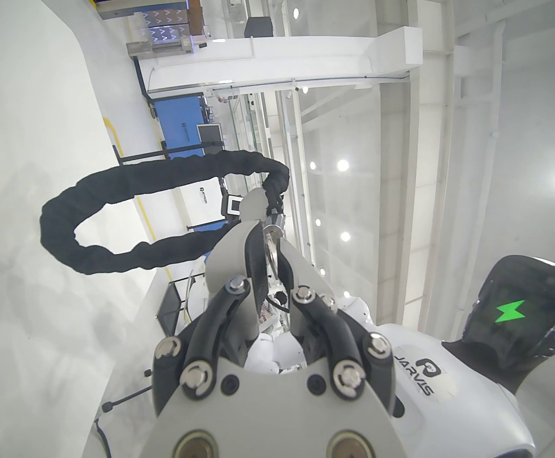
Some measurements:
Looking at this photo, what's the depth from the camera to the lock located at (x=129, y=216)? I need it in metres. 0.506 metres
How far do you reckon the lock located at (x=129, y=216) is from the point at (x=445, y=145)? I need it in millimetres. 6335 millimetres
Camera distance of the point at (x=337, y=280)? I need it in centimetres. 727.9 centimetres
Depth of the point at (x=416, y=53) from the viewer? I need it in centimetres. 369.6 centimetres
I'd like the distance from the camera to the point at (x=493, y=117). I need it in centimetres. 396.0 centimetres
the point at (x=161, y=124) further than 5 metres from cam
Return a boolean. false
